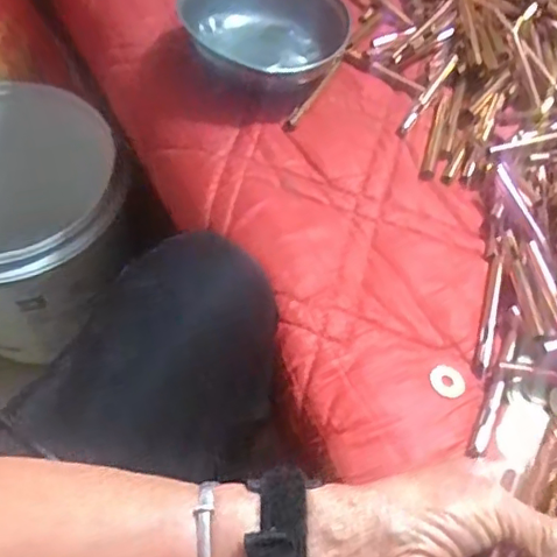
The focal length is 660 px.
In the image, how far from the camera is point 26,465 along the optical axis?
12.46 inches

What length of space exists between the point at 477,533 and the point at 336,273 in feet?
0.65

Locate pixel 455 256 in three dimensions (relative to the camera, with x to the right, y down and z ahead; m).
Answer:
(0.126, -0.016, 0.472)

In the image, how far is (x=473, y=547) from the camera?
0.30 meters

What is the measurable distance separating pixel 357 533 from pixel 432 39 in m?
0.43

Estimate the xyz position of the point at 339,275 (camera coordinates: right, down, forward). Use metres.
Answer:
(0.042, -0.002, 0.451)

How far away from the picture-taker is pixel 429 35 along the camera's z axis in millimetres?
564

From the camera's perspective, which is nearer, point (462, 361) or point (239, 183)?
point (462, 361)

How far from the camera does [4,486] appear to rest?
30.3 centimetres

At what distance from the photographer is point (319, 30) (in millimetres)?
571

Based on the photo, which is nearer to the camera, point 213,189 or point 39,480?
point 39,480

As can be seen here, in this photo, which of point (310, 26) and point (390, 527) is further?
point (310, 26)

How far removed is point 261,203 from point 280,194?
0.69 inches

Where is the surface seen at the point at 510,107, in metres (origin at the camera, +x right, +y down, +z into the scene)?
(0.188, -0.138, 0.530)

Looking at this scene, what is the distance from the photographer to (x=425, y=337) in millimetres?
431

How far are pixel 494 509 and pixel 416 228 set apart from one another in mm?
228

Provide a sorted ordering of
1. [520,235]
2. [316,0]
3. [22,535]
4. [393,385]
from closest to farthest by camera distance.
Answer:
[22,535] < [393,385] < [520,235] < [316,0]

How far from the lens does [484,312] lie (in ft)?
1.44

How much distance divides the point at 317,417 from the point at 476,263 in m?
0.16

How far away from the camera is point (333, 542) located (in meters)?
0.30

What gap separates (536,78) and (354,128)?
0.16 m

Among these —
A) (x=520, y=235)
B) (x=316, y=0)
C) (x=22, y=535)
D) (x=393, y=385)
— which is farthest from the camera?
(x=316, y=0)

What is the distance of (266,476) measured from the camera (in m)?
0.41
